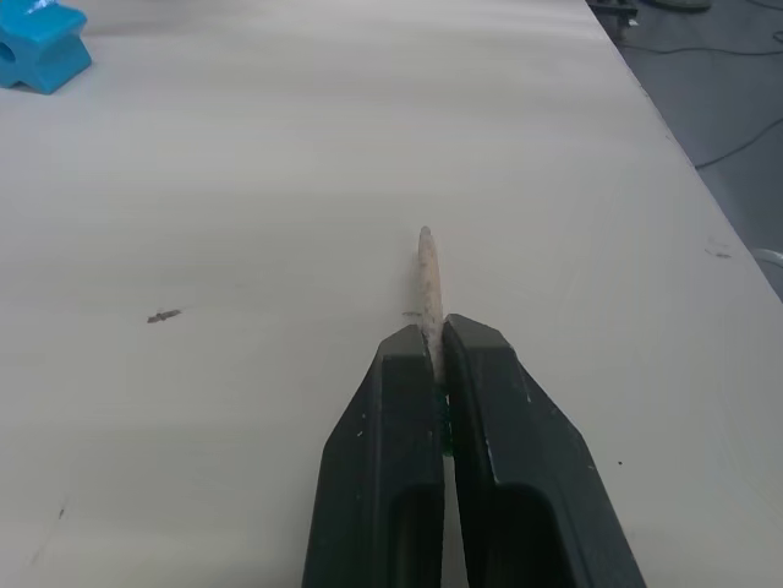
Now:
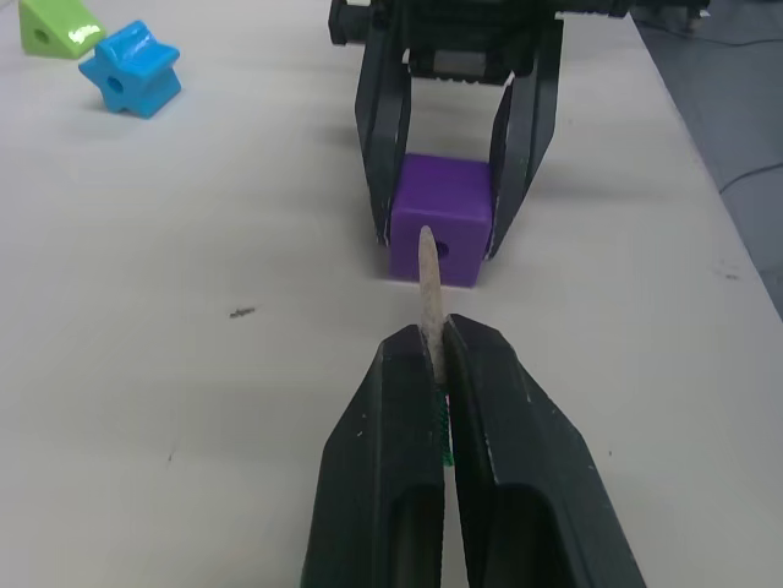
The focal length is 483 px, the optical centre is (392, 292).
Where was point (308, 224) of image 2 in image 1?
[247, 211]
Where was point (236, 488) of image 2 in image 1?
[156, 548]
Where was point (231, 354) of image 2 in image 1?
[151, 370]
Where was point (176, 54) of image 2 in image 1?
[83, 19]
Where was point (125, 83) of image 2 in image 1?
[17, 51]
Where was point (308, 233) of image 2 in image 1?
[247, 221]
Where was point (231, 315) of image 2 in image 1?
[150, 319]
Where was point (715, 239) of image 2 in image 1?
[699, 217]
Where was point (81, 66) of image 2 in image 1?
out of view
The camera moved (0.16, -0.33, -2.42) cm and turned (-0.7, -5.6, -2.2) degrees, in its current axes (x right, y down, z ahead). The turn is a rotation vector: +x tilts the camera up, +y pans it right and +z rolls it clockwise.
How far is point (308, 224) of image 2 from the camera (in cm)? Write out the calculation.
Match in image 1: (247, 211)
Lens distortion: small
Corrected for the turn = (247, 211) rotated by (0.7, 5.6, 2.2) degrees = (300, 202)
Parallax in y = 202 - 224 = -22 px
Pixels from centre = 202 - 292 = -90 px
Depth = (focal length * move down - pixels from centre * move ahead) / parallax = (483 * (-0.33) - (-90) * (-2.42)) / (-22) = (-159.39 - 217.8) / (-22) = -377.19 / (-22) = 17.1 cm
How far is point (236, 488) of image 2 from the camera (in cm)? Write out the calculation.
Match in image 1: (156, 548)
Lens distortion: small
Corrected for the turn = (156, 548) rotated by (0.7, 5.6, 2.2) degrees = (204, 522)
Parallax in y = 522 - 488 = 34 px
Pixels from centre = 522 - 292 = 230 px
Depth = (focal length * move down - pixels from centre * move ahead) / parallax = (483 * (-0.33) - 230 * (-2.42)) / 34 = (-159.39 - (-556.6)) / 34 = 397.21 / 34 = 11.7 cm
